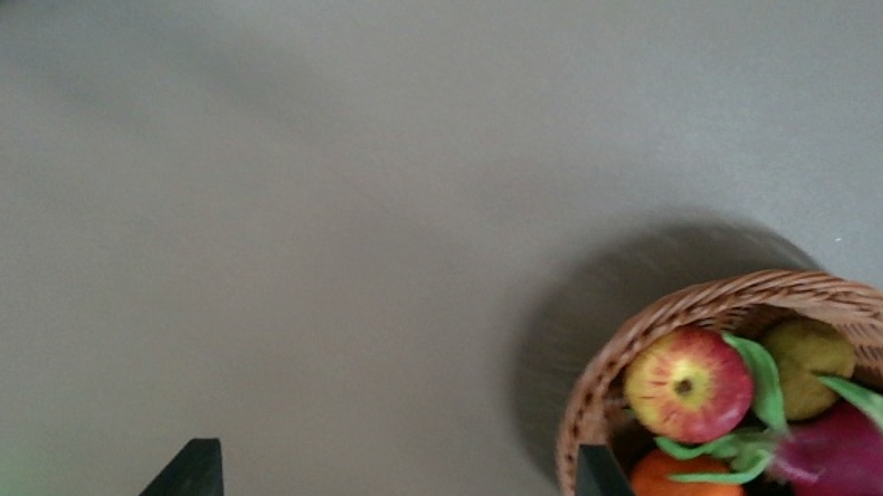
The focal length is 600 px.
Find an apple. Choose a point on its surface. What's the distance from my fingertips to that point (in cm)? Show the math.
Where the fingertips would meet: pixel (400, 478), depth ≈ 16.4 cm
Apple: pixel (689, 383), depth ≈ 35.2 cm
Ahead = object depth − fingertip depth = 35.2 − 16.4 = 18.8 cm
Right of the fingertips ≈ 15.8 cm
Down from the fingertips ≈ 1.5 cm
Total distance = √(ahead² + right² + down²) = √(18.8² + 15.8² + 1.5²) = 24.6 cm
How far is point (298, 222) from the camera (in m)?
0.408
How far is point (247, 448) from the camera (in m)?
0.470
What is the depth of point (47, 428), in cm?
47.4
